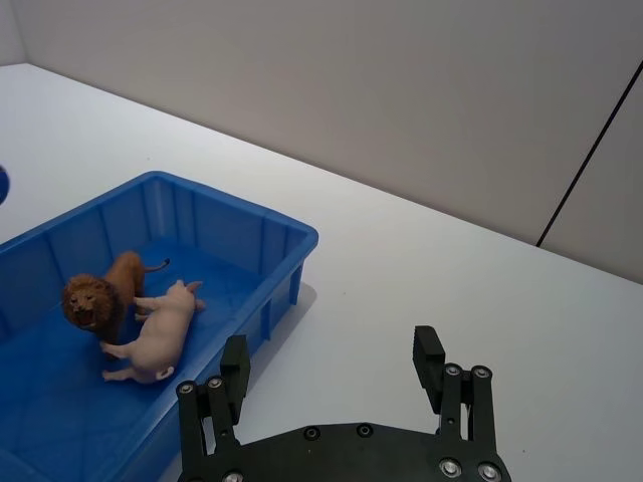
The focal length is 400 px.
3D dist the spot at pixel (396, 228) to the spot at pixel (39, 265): 36.1 cm
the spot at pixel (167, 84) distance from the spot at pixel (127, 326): 47.0 cm
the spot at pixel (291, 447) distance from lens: 10.7 cm
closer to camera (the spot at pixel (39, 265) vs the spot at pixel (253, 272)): the spot at pixel (39, 265)
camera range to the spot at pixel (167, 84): 64.0 cm
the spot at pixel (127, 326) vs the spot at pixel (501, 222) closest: the spot at pixel (127, 326)
